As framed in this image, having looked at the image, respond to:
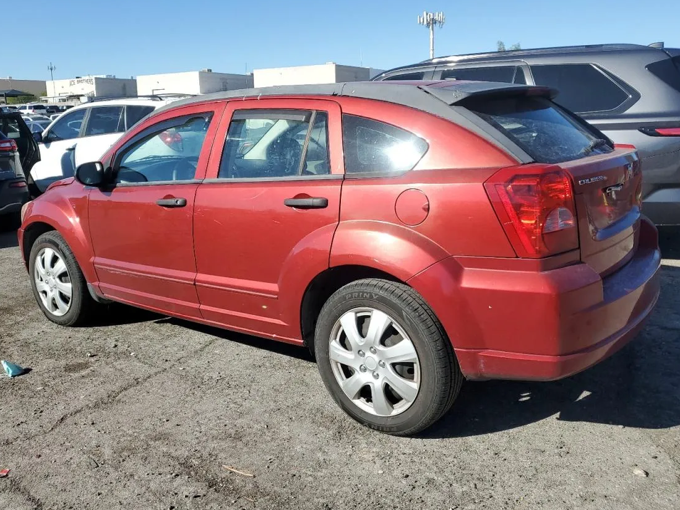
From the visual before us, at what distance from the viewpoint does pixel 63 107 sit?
3815cm

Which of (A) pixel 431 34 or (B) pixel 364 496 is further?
(A) pixel 431 34

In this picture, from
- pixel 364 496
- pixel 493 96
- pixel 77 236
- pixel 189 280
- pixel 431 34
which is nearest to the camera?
pixel 364 496

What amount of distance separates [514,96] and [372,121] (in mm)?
774

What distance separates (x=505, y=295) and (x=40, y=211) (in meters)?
3.73

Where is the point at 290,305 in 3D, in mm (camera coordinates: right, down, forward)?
(-264, 268, 3459)

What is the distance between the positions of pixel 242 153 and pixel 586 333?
6.95 feet

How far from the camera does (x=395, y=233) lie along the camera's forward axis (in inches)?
116

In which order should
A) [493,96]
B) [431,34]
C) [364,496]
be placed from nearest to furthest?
[364,496] → [493,96] → [431,34]

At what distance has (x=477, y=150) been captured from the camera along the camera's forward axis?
2.87 metres

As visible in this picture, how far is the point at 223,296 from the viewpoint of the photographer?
380 cm

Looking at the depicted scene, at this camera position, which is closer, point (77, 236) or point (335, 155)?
point (335, 155)

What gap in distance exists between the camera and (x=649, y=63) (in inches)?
226

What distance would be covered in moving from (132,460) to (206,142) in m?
1.87

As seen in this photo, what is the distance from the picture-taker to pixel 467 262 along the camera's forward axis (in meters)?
2.81

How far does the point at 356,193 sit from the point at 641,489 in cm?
178

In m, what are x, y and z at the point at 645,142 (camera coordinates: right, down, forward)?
(2.68, -0.99, 5.65)

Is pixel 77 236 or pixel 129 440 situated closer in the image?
pixel 129 440

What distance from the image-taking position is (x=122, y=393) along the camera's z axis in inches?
149

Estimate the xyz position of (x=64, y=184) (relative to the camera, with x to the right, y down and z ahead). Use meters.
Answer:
(-2.08, -0.53, 4.91)

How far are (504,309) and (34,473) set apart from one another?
7.31ft

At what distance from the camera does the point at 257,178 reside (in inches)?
142

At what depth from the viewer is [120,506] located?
2709mm
